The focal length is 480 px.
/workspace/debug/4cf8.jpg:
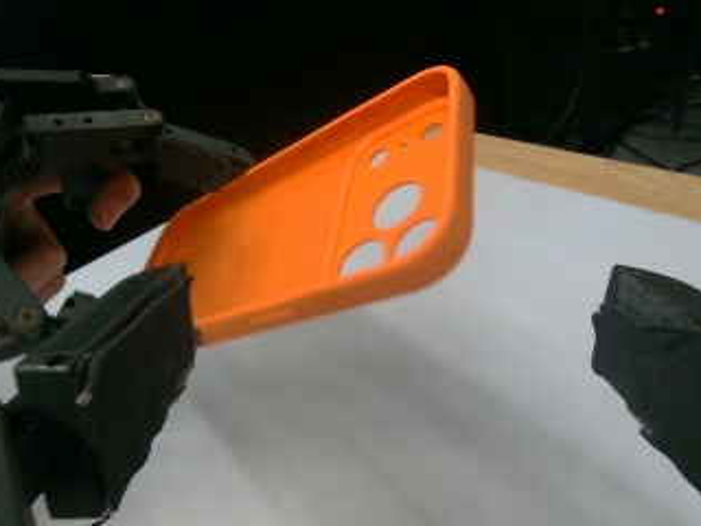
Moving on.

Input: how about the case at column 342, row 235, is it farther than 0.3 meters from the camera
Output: no
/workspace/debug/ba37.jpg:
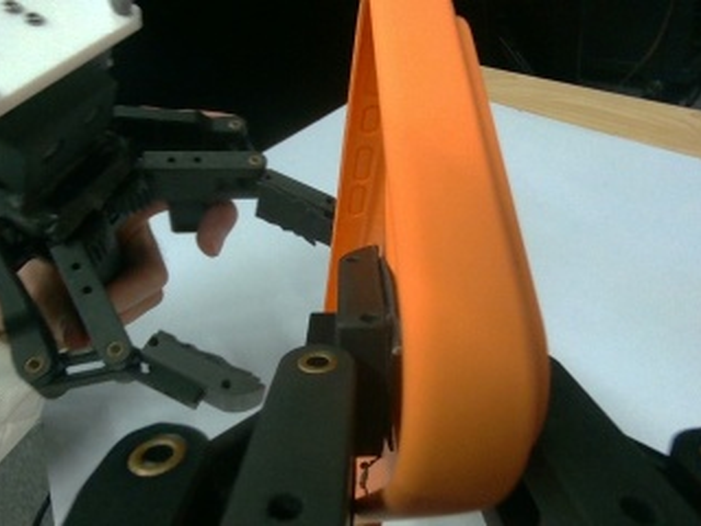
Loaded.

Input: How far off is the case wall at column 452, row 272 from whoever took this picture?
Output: 0.062 meters
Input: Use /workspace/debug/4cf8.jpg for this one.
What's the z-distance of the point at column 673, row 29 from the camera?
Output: 1.597 meters
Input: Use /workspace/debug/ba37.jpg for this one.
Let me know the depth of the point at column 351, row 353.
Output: 0.076 meters
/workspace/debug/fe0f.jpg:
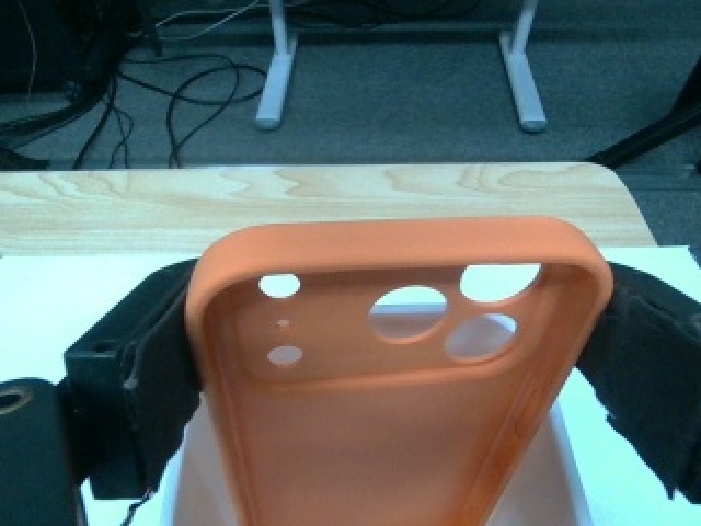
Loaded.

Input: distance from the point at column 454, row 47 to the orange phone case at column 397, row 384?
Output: 1.740 meters
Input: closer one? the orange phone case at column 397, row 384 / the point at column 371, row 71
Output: the orange phone case at column 397, row 384
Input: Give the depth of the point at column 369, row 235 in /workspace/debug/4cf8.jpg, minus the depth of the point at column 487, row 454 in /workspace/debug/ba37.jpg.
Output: 0.073 meters
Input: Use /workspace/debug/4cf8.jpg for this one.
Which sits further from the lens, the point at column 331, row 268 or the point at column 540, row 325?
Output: the point at column 540, row 325
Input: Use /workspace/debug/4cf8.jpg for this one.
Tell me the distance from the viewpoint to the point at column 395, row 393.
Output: 0.286 meters
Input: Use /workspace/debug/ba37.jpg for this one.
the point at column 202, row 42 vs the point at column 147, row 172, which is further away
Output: the point at column 202, row 42
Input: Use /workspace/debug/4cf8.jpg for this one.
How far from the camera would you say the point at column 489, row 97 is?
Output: 1.494 meters
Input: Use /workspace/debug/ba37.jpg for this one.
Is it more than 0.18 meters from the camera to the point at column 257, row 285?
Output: yes
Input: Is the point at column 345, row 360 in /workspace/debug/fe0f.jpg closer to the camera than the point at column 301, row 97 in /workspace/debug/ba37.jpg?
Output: yes
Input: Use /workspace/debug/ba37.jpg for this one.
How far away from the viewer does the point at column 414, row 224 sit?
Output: 0.065 meters
